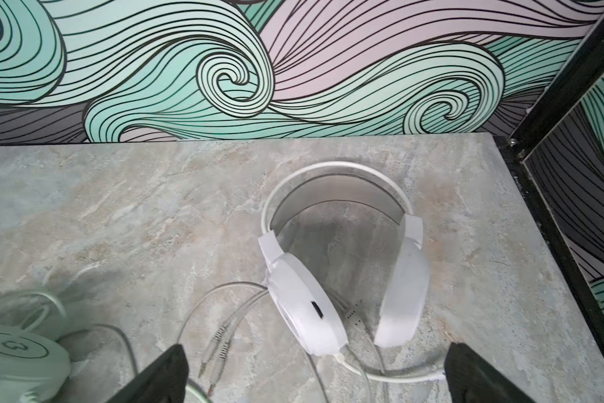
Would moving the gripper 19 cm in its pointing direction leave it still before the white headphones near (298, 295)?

no

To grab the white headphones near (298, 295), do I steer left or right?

left

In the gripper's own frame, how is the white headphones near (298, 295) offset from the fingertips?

left: 1.2 cm, then down: 6.9 cm, then forward: 10.1 cm

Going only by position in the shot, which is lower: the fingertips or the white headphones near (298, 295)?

the fingertips

